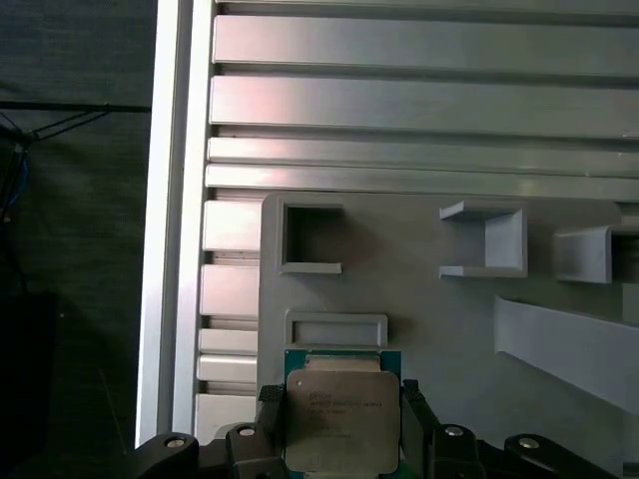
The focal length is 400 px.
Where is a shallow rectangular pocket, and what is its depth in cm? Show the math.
Location: (337, 329)
Endpoints: (284, 329), (386, 329)
Apparent span = 386 - 284 = 102 px
Real span: about 5.8 cm
Distance from the camera = focal length * real span / apparent span = 400 * 5.8 / 102 = 22.7 cm
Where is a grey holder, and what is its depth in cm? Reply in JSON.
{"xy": [449, 329], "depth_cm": 23.5}
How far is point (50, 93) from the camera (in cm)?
114.2
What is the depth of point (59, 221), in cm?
111.8
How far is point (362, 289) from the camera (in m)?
0.237
